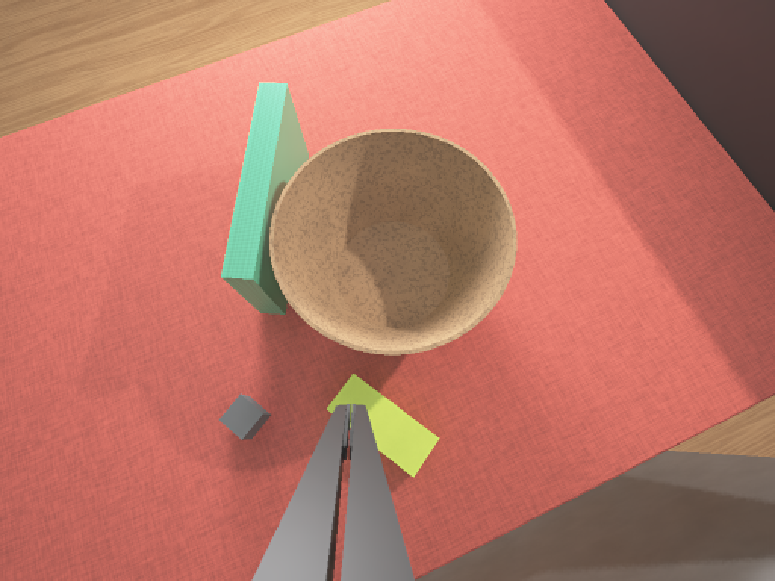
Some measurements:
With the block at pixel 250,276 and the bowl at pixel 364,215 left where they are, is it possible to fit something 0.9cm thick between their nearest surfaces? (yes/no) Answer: No
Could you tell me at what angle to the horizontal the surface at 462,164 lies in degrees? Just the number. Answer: 75
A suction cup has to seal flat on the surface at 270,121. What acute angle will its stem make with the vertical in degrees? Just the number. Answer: 0
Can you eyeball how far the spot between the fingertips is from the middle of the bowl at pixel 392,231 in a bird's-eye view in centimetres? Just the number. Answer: 15.6
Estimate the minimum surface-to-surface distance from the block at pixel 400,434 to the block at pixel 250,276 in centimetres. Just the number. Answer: 10.0
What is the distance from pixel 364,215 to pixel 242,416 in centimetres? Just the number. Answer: 23.5
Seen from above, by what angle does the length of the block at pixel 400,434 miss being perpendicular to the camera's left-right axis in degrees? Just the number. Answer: 51
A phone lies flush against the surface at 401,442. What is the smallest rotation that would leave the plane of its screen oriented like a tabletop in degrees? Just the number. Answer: 0
